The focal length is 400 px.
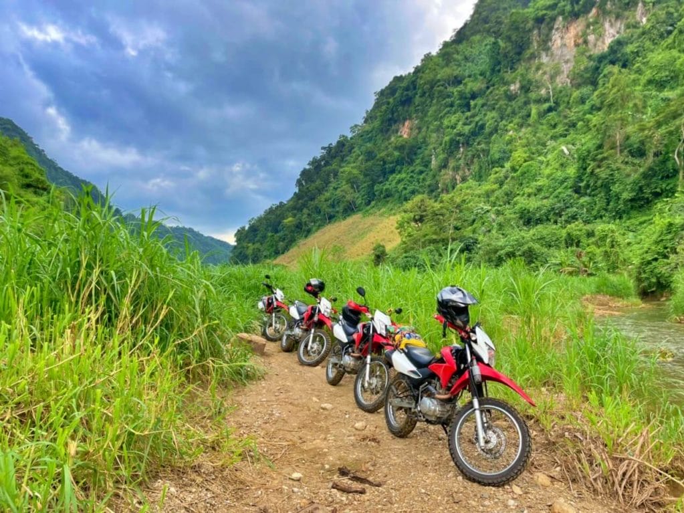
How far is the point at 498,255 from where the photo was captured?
73.8 ft

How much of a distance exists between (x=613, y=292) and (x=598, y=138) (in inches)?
910

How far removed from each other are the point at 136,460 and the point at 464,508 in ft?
5.49

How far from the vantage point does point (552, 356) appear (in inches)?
144

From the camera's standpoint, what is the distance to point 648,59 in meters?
41.6

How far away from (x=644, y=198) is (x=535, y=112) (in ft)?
97.8

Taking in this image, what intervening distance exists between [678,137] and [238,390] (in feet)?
105

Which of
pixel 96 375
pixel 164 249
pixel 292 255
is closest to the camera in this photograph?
pixel 96 375

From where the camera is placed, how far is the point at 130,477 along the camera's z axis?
1.75 metres

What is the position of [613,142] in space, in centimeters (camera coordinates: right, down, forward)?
(2060, -868, 3026)

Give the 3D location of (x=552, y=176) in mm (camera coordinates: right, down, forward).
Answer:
(19419, -7395, 36762)

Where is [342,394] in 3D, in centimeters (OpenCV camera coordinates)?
(1, 146, 422)

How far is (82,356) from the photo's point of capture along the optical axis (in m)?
1.99

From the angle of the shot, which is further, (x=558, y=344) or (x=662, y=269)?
(x=662, y=269)

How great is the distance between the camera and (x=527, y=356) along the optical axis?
12.2ft

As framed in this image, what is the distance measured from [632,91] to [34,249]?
138 ft

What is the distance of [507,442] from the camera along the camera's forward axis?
2.44 metres

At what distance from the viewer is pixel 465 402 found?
334cm

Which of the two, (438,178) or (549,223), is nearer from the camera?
(549,223)

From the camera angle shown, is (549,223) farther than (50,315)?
Yes

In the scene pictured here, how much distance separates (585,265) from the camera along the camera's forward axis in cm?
2025

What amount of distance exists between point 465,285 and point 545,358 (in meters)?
1.29

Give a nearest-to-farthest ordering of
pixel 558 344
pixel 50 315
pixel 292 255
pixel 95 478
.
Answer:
pixel 95 478 < pixel 50 315 < pixel 558 344 < pixel 292 255
